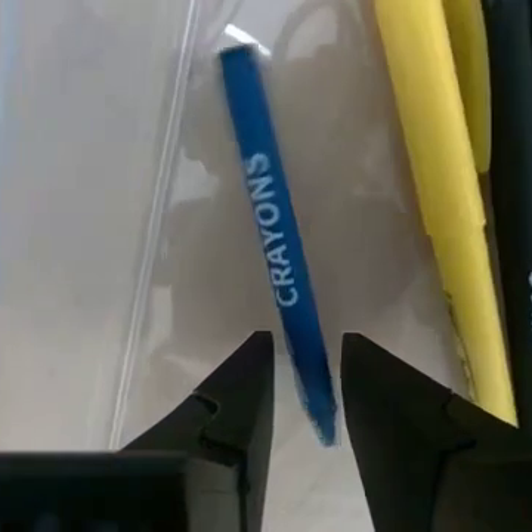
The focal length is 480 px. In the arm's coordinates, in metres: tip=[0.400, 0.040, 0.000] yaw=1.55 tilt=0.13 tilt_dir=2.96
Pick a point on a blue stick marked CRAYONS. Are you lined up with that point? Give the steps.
Blue stick marked CRAYONS: pixel (274, 222)
Spot straight below the gripper: (312, 349)
Error right in the picture ≈ -0.009 m
Error up in the picture ≈ 0.031 m
Picture right, in the arm's axes = (cos(yaw), sin(yaw)) = (cos(1.55), sin(1.55)) = (0.021, 1.000)
Picture up, in the arm's axes = (-sin(yaw), cos(yaw)) = (-1.000, 0.021)
Move = error right · picture right + error up · picture up = -0.009 · (0.021, 1.000) + 0.031 · (-1.000, 0.021) = (-0.031, -0.008) m
New position = tip + move = (0.400, 0.040) + (-0.031, -0.008) = (0.369, 0.032) m
Distance to move = √((-0.031)² + (-0.008)²) = 0.032 m
Lined up (within 0.02 m)? 0.032 ≥ 0.02, so no
